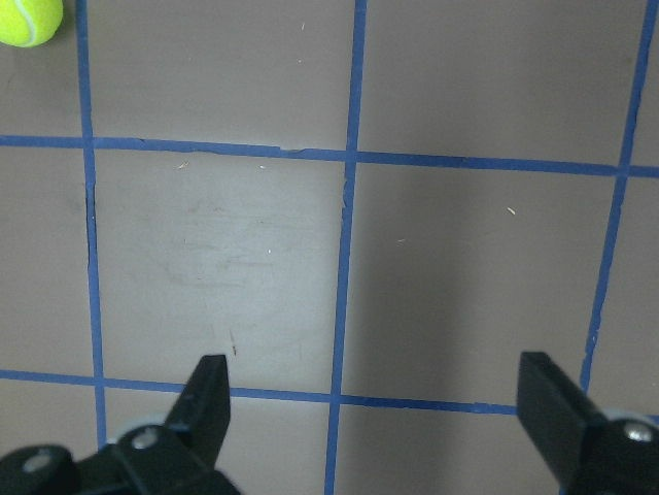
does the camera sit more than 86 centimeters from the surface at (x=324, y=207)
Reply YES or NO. NO
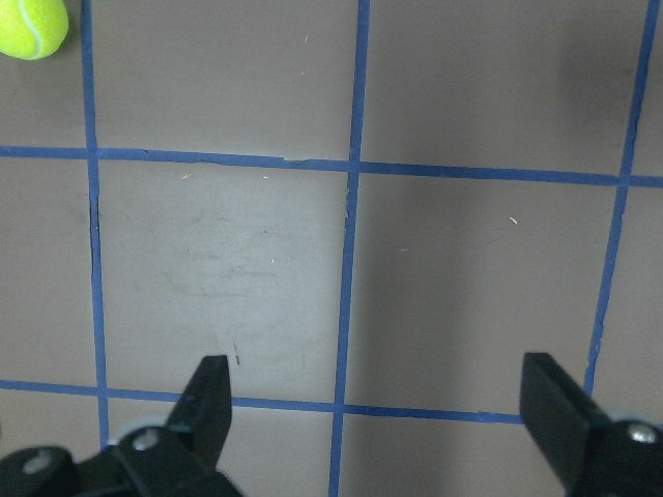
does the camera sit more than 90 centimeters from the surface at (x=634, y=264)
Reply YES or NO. NO
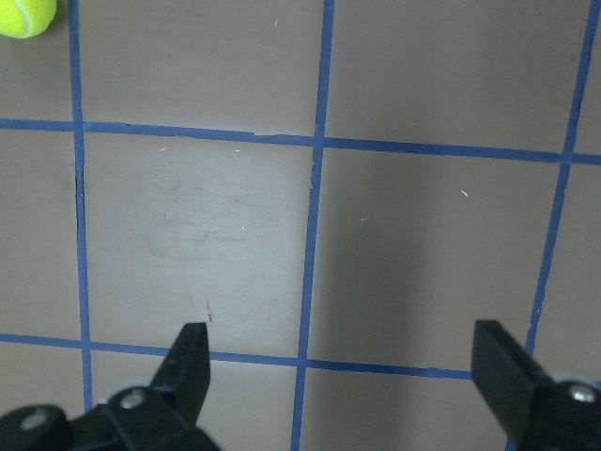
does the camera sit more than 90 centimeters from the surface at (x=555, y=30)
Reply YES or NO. NO
